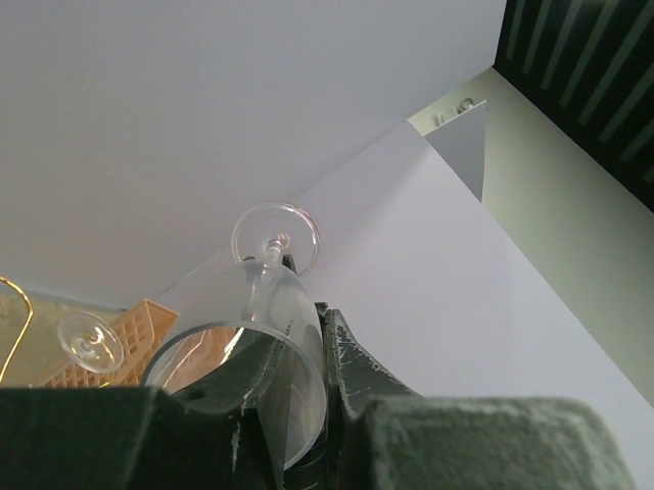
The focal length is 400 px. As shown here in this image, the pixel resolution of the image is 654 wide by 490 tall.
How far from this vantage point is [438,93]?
1.05 m

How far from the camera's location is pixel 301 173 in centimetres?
102.1

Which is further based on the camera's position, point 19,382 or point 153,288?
point 153,288

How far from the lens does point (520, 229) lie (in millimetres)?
2127

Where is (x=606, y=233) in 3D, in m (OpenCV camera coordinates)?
(1.413, -0.079, 2.026)

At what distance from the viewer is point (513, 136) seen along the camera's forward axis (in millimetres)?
2301

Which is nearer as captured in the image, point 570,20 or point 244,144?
point 244,144

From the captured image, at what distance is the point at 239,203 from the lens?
98.3 cm

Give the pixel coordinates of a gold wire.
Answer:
(30, 314)

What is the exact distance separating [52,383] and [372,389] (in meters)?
0.75

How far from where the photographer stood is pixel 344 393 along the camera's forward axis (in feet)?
0.23

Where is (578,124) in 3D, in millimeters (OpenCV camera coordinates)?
(1365, -690, 2176)

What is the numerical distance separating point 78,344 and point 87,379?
1.065 feet

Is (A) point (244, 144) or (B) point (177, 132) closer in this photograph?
(B) point (177, 132)

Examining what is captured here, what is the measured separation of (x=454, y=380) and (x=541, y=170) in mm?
1752

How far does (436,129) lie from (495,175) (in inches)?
48.21

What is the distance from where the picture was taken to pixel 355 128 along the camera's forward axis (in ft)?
3.24

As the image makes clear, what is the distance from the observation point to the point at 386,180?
40.86 inches
